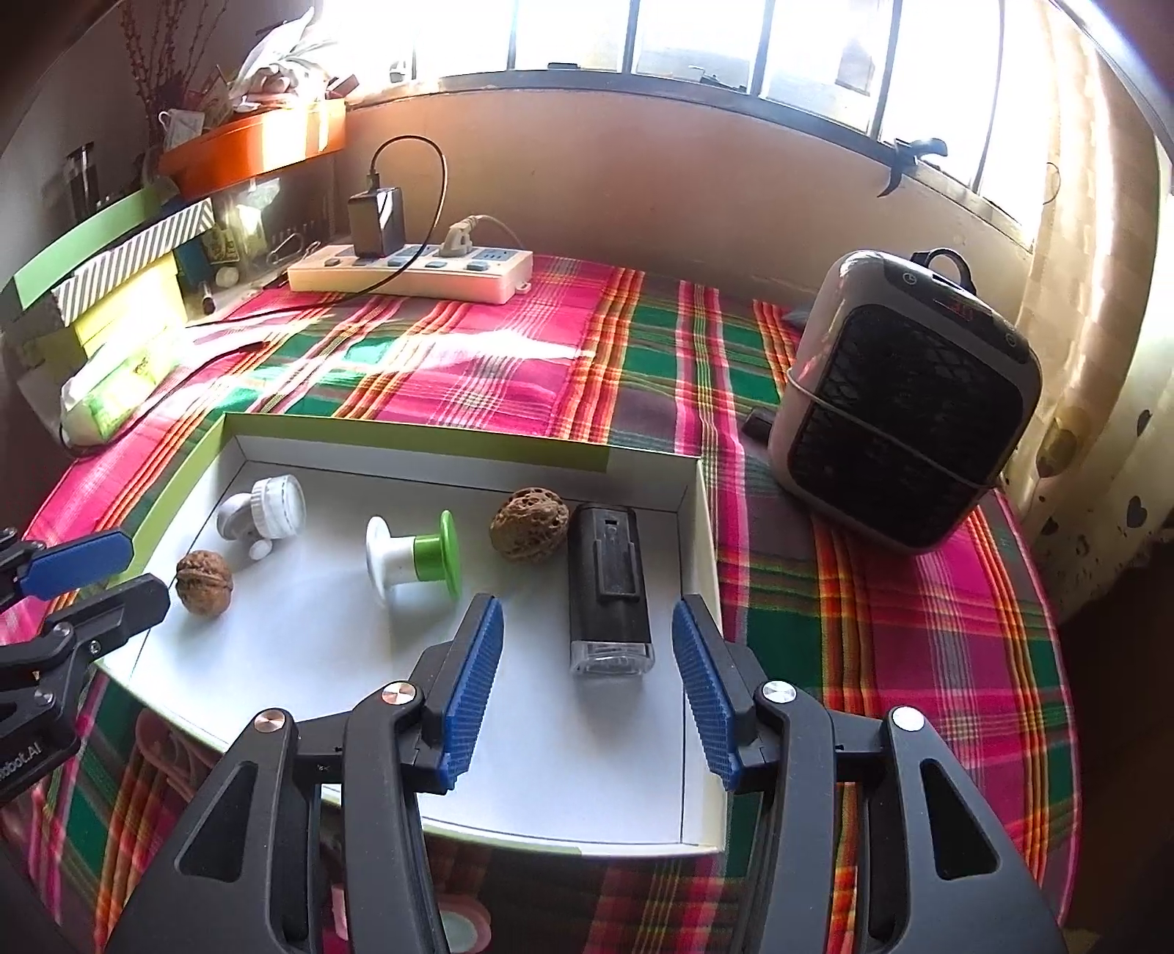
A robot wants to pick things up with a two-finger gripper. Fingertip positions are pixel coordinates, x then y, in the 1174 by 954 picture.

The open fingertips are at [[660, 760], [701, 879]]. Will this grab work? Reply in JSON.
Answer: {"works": true}

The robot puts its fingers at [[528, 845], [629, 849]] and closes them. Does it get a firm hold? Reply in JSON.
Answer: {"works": false, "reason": "too_narrow"}

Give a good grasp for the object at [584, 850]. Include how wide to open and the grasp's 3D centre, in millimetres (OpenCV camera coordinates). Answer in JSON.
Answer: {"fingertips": [[569, 804], [588, 892]], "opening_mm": 30, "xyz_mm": [-1, 105, 102]}

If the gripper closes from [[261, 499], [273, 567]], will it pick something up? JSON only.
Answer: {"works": true}

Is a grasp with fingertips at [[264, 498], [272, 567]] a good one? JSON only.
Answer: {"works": true}

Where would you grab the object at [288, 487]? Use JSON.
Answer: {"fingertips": [[250, 487], [286, 584]]}

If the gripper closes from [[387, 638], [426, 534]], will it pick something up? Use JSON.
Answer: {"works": true}

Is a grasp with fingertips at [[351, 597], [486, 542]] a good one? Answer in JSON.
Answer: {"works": true}

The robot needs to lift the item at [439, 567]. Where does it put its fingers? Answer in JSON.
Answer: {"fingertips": [[359, 650], [474, 506]]}

